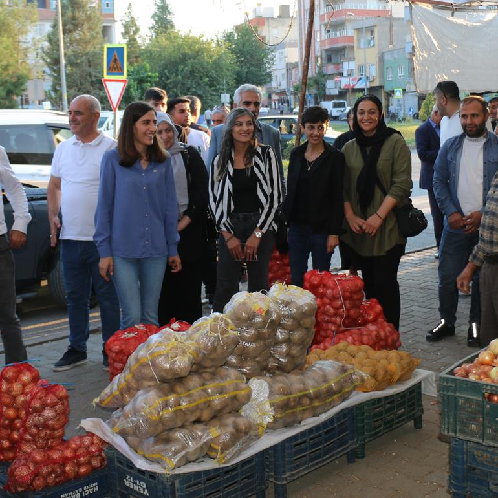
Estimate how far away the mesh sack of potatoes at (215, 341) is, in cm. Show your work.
Edge pixels: (212, 313), (212, 368)
Real size ≈ 26.3 cm
Apparent size = 368 - 313 = 55 px
Focal length ≈ 750 px
Depth = focal length * real size / apparent size = 750 * 26.3 / 55 = 358.6 cm
